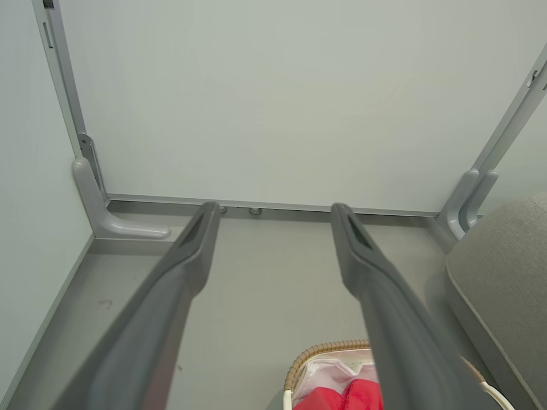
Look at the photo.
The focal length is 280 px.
Prompt: Please compare the spot at pixel (538, 319) and the spot at pixel (136, 259) and say which is nearer to the camera.
Response: The spot at pixel (538, 319).

Prompt: Please compare the spot at pixel (183, 281) and the spot at pixel (357, 146) and say which is nearer to the camera.
Response: The spot at pixel (183, 281).

Prompt: Please compare the spot at pixel (296, 316) and the spot at pixel (187, 286) and say which is nearer to the camera.
Response: The spot at pixel (187, 286).

Prompt: camera to the spot at pixel (290, 31) distance pls
Response: ~20 inches.

Prompt: Work out how far the spot at pixel (183, 281) is from the spot at pixel (357, 146).
Response: ~26 inches.

